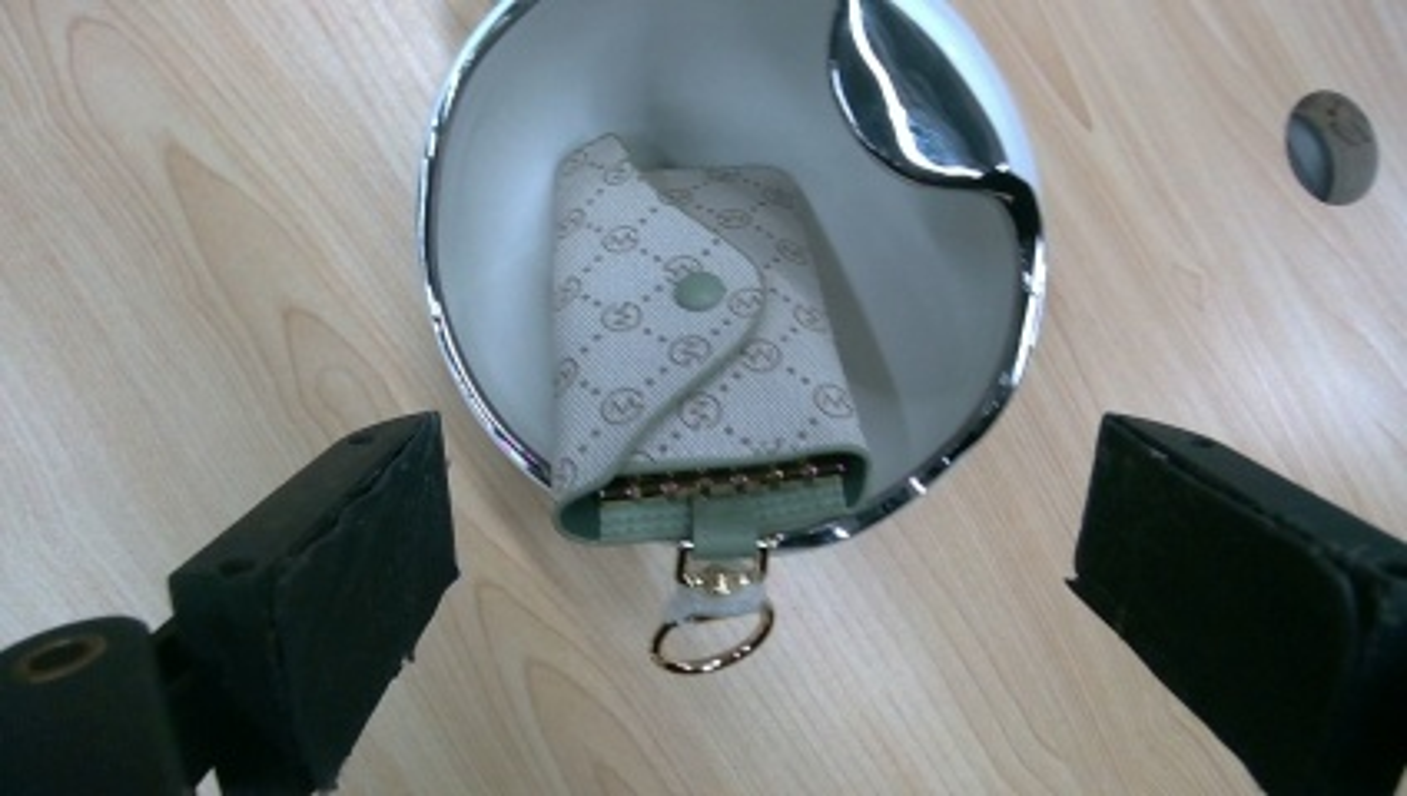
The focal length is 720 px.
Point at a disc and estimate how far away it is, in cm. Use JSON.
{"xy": [1335, 147], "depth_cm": 30.6}
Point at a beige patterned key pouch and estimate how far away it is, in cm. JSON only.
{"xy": [705, 363], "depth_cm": 14.4}
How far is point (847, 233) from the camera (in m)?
0.191
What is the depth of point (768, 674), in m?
0.234
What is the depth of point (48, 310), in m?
0.196
